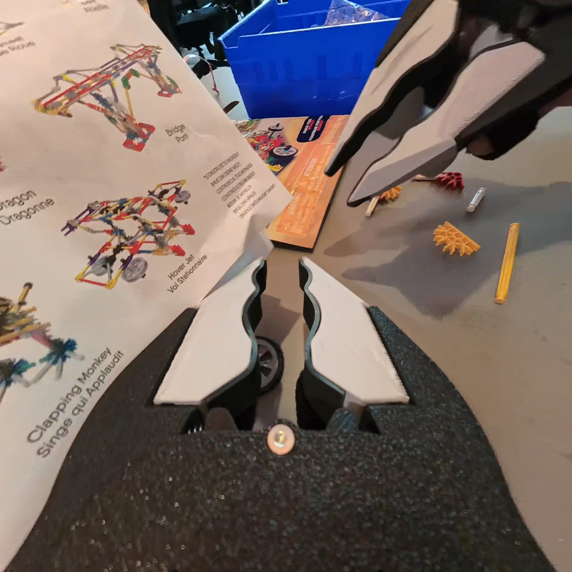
So how far away from us is the grey table located at (459,351) in this picture in metres? Reply in plain English.
I'd estimate 0.17 m.
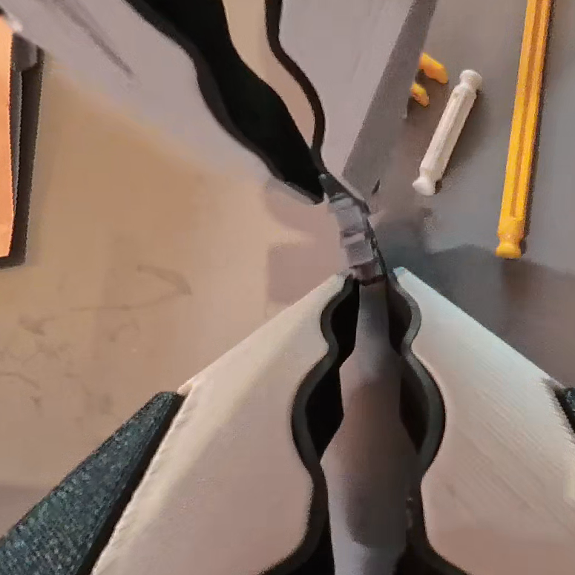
So how far away from us is the grey rod located at (360,439) in this picture in metres? Reply in plain English.
I'd estimate 0.15 m.
